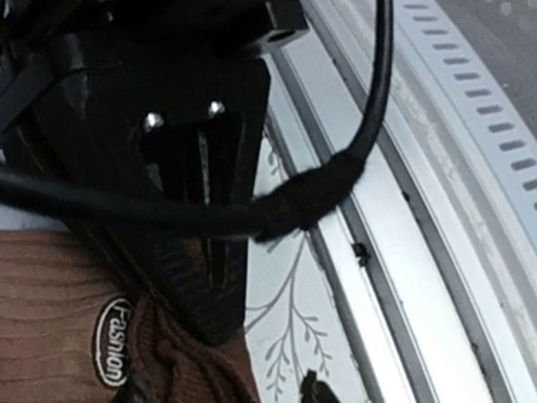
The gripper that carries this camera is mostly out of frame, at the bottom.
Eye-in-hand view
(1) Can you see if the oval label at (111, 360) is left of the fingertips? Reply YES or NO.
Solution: YES
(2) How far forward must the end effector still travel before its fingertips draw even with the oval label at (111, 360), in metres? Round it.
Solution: About 0.03 m
